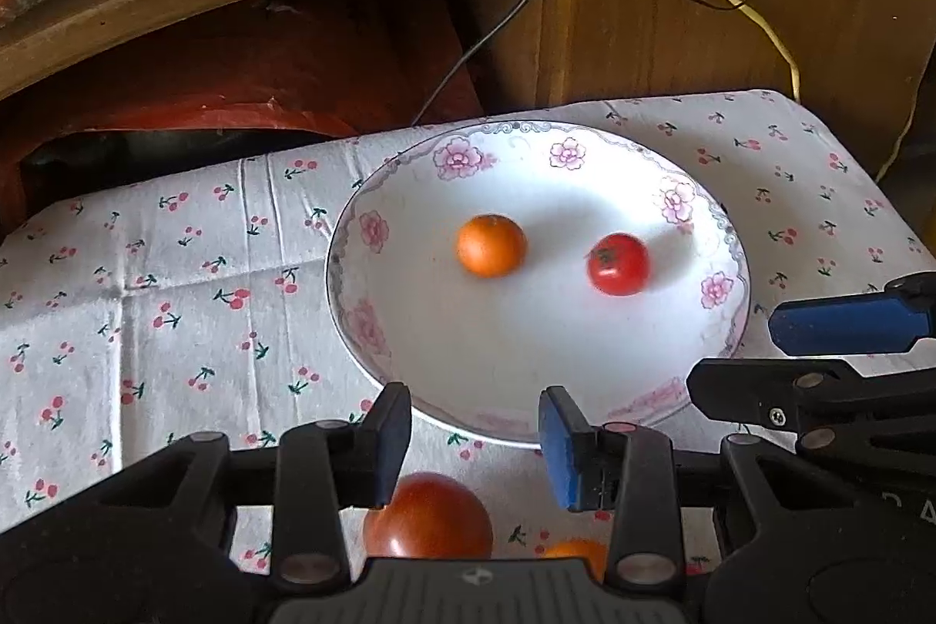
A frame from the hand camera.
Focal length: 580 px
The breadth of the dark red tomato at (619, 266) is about 1.1in.
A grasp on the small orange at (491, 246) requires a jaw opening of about 1.3in.
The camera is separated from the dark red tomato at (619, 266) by 9.8in.
